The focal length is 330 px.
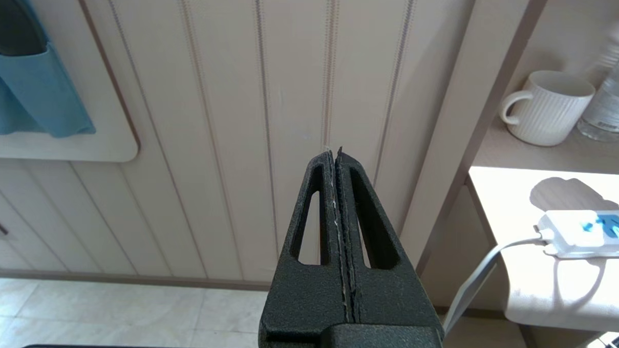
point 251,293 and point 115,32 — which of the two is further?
point 251,293

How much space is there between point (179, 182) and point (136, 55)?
29.7 centimetres

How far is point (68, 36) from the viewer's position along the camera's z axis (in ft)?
1.76

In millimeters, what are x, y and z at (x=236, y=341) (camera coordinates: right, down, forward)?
(-207, 476, 928)

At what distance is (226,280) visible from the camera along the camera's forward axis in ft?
3.36

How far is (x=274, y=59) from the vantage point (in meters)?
0.56

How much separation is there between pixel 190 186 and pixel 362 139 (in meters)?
0.41

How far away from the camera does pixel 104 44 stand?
557mm

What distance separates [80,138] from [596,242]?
2.821 ft

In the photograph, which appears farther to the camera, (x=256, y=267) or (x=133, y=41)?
(x=256, y=267)

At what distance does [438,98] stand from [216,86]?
1.313ft

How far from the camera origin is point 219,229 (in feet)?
2.84

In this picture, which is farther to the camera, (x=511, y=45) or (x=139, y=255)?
(x=139, y=255)

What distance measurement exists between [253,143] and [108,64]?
0.965ft

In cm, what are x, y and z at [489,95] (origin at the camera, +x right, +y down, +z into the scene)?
(21.4, -9.3, 39.5)

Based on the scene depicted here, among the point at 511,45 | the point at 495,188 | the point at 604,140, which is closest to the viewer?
the point at 511,45

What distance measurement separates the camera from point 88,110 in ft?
2.06

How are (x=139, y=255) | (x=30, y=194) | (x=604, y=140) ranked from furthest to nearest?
(x=139, y=255), (x=30, y=194), (x=604, y=140)

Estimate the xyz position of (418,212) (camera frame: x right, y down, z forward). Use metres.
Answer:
(0.222, 0.079, 0.678)

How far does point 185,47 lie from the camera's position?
1.821ft

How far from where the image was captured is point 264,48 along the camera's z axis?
552 millimetres

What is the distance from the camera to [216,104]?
0.62m

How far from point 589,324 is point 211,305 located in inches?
35.83
